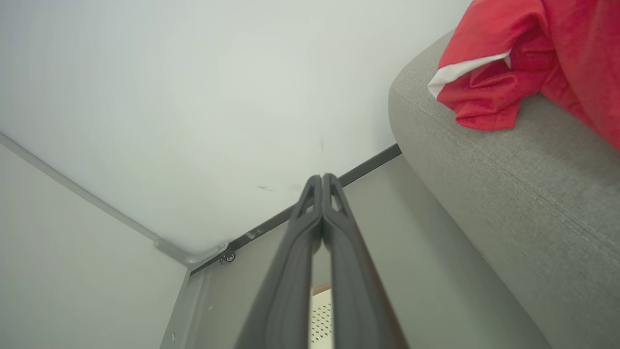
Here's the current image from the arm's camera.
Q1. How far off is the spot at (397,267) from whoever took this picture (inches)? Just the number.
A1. 23.1

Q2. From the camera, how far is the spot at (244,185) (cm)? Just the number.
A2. 88.8

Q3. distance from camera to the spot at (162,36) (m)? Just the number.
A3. 0.594

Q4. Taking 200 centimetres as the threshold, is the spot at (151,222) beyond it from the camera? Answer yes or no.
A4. No

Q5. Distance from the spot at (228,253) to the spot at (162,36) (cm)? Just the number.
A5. 81.7

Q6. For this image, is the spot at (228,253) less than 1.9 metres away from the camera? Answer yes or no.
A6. Yes

